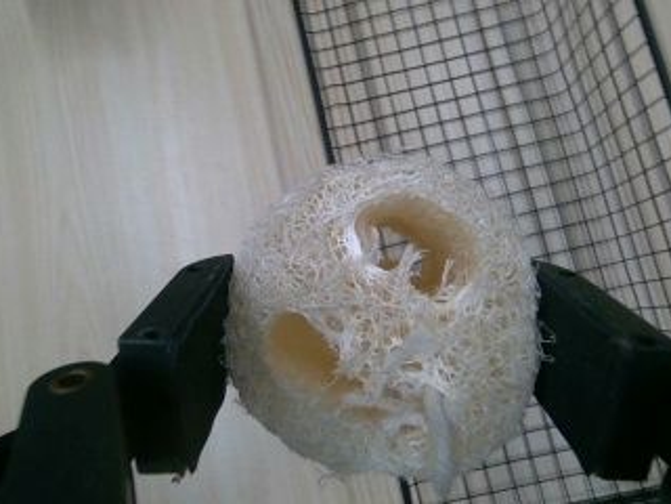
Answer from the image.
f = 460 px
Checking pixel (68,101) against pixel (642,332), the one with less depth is pixel (642,332).
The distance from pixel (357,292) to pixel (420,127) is 22.3 cm.
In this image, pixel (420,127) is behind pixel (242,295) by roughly 19.5 cm.
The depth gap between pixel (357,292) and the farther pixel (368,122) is 20.5 cm.
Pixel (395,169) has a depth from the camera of 7.9 cm.
